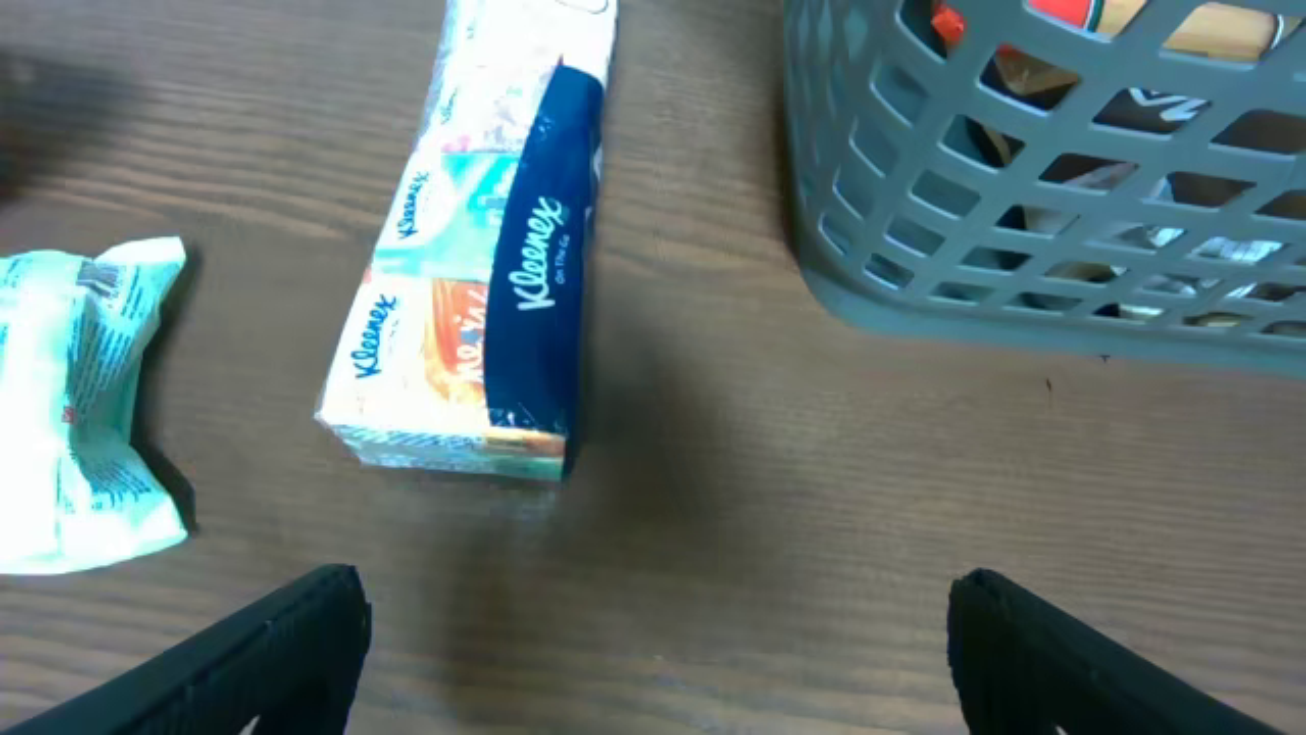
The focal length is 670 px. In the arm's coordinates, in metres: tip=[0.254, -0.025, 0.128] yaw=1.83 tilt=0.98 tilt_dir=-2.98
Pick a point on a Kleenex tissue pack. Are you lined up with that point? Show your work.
Kleenex tissue pack: at (456, 366)
Spot straight below the gripper: (589, 681)
Offset right in the picture ≈ -0.049 m
Offset up in the picture ≈ 0.083 m
Picture right, in the arm's axes = (cos(yaw), sin(yaw)) = (cos(1.83), sin(1.83)) = (-0.256, 0.967)
Picture up, in the arm's axes = (-sin(yaw), cos(yaw)) = (-0.967, -0.256)
Move = offset right × picture right + offset up × picture up = -0.049 × (-0.256, 0.967) + 0.083 × (-0.967, -0.256) = (-0.068, -0.069) m
New position = tip + move = (0.254, -0.025) + (-0.068, -0.069) = (0.186, -0.094) m
Length of the move = √((-0.068)² + (-0.069)²) = 0.097 m
Lined up (within 0.02 m)? 0.097 ≥ 0.02, so no
